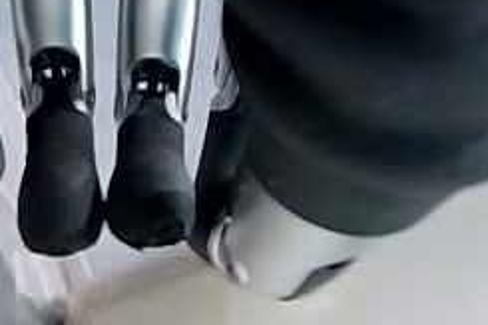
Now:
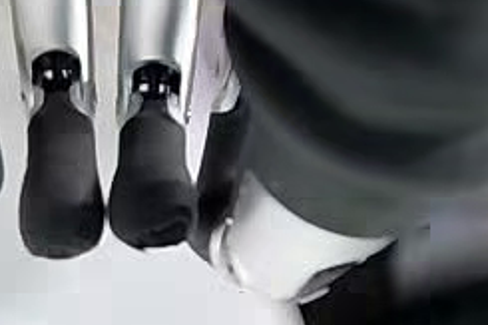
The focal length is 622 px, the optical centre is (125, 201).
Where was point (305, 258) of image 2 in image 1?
on the gripper
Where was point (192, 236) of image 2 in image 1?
on the gripper
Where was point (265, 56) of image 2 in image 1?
on the gripper
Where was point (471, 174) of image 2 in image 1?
on the gripper
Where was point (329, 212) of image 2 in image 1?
on the gripper
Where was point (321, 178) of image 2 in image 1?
on the gripper
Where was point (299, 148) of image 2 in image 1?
on the gripper
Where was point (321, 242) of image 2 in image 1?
on the gripper
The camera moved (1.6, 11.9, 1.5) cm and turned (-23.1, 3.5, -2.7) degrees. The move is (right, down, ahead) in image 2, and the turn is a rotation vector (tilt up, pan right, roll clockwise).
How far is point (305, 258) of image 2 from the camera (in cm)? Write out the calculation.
In image 1: it moves with the camera, so can't triangulate
Estimated depth ≈ 10.0 cm
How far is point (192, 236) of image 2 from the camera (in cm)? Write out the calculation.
In image 1: it moves with the camera, so can't triangulate
Estimated depth ≈ 12.7 cm
